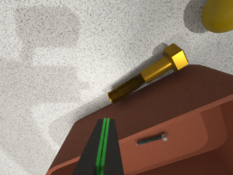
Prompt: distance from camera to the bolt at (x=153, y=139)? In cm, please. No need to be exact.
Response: 20

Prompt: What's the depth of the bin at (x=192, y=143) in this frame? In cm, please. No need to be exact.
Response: 22

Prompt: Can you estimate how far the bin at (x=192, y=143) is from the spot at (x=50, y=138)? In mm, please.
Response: 281

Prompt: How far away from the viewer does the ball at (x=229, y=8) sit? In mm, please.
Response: 102

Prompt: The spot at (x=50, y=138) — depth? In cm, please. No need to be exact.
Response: 23

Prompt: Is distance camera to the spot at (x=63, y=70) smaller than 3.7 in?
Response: no

